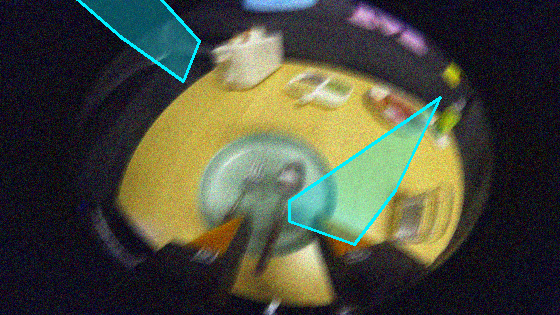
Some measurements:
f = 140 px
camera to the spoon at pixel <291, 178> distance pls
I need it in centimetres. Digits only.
20.8

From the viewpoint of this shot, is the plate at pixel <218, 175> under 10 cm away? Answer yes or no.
no

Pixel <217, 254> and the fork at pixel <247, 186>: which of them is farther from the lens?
fork at pixel <247, 186>

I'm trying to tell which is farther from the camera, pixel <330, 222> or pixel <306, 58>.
pixel <306, 58>

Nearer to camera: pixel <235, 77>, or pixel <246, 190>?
pixel <246, 190>

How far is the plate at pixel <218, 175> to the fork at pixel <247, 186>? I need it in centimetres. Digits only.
5.3

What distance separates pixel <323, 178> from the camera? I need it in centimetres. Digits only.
20.7

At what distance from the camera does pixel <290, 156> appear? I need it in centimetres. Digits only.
23.4

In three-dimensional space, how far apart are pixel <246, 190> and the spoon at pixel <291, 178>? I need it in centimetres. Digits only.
7.1

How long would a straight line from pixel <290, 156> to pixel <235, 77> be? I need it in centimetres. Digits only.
29.2

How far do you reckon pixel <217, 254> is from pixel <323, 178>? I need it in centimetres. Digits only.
17.8

